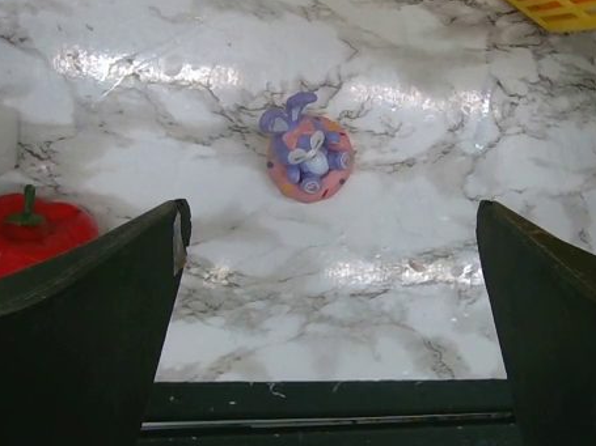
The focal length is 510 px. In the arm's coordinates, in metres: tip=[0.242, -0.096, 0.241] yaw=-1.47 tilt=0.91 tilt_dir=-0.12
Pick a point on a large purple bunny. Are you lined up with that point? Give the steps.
Large purple bunny: at (307, 149)
Going straight down, the gripper lands at: (260, 176)
Gap right in the image ~ 0.026 m
Gap up in the image ~ 0.018 m
Image right, in the arm's axes = (cos(yaw), sin(yaw)) = (cos(-1.47), sin(-1.47)) = (0.101, -0.995)
Image up, in the arm's axes = (-sin(yaw), cos(yaw)) = (0.995, 0.101)
Move = gap right * image right + gap up * image up = 0.026 * (0.101, -0.995) + 0.018 * (0.995, 0.101) = (0.021, -0.024) m
Target = tip + move = (0.242, -0.096) + (0.021, -0.024) = (0.263, -0.120) m
Distance to move = sqrt(0.021**2 + (-0.024)**2) = 0.032 m
Lined up (within 0.02 m)? 0.032 >= 0.02, so no
